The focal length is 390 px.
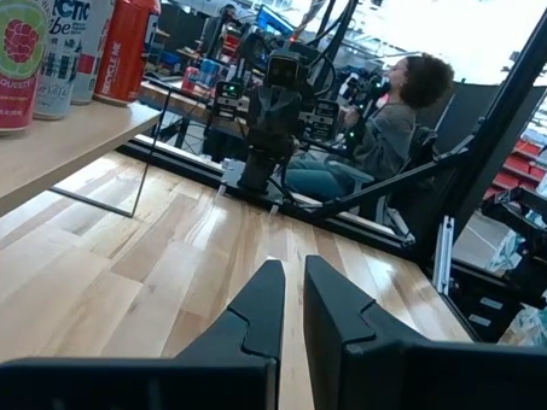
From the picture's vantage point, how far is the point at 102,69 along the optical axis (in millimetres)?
390

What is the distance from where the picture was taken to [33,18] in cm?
20.4

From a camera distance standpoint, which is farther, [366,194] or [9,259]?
[366,194]

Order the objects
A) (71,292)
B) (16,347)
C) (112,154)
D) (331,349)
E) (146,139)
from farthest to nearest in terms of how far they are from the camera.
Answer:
(146,139) > (112,154) > (71,292) > (16,347) > (331,349)

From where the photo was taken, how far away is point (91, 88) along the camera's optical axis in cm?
37.0

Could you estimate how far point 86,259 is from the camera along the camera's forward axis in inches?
15.58

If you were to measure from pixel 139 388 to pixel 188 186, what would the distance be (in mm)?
701

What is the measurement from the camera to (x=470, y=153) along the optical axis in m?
0.741

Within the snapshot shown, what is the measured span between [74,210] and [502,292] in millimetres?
817

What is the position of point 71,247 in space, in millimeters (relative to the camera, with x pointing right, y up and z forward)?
(-217, -46, 406)

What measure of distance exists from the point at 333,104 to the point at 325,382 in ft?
1.796

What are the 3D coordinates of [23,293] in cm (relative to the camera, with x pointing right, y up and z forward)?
(-21.5, -7.6, 32.0)

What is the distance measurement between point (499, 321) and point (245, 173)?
0.605 m

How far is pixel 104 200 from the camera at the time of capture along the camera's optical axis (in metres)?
0.534

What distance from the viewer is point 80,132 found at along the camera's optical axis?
297 mm

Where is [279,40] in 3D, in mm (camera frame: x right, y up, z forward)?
(9, 262, 626)

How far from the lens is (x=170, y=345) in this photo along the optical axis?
0.336 metres

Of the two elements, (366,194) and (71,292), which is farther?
(366,194)

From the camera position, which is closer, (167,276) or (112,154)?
(167,276)

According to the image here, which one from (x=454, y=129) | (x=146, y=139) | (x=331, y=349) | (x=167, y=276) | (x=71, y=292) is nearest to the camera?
(x=331, y=349)

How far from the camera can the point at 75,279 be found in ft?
1.190

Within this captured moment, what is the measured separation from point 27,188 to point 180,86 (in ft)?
6.229

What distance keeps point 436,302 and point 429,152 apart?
178.3cm
